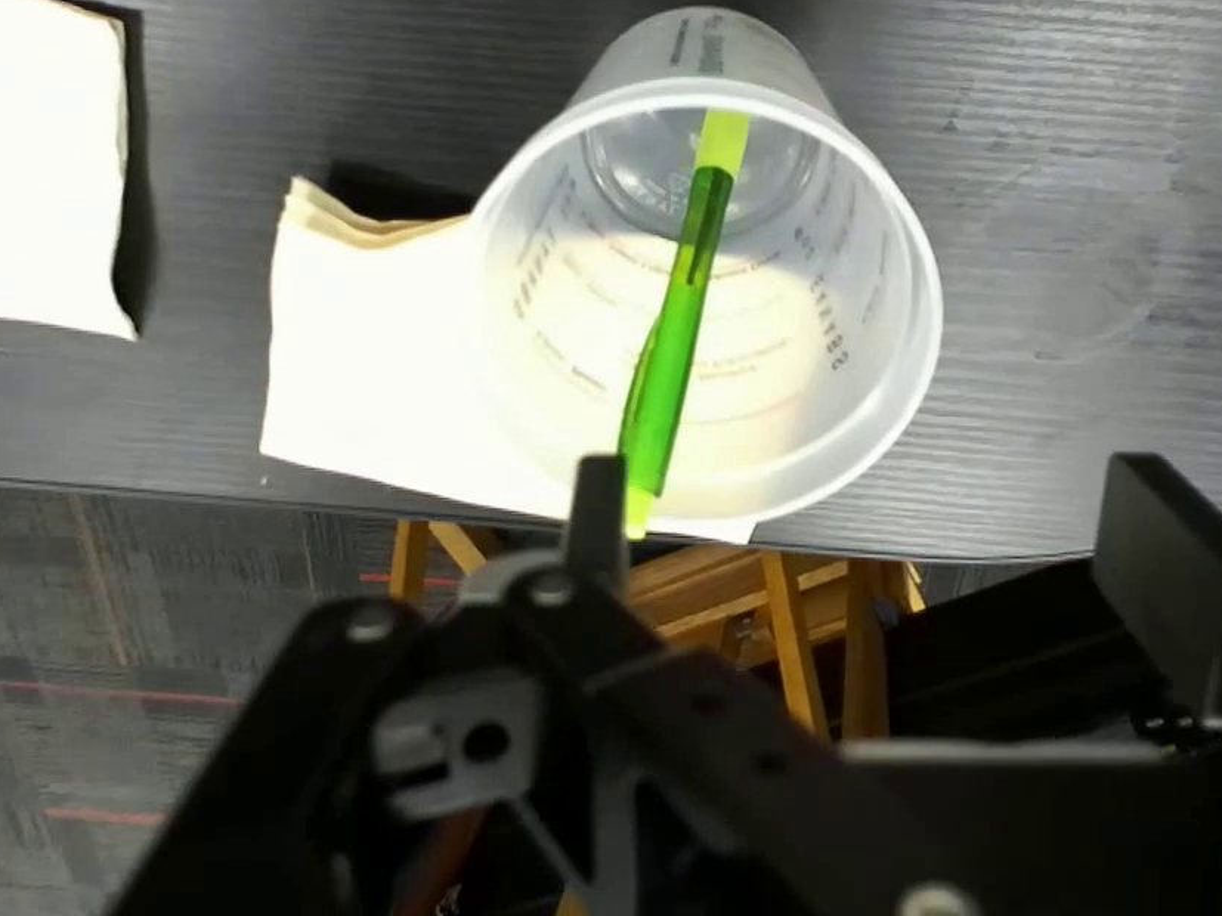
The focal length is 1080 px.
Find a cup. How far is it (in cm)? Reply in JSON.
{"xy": [820, 334], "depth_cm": 25.7}
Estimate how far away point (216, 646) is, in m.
1.779
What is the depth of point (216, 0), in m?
0.292
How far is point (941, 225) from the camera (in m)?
0.313
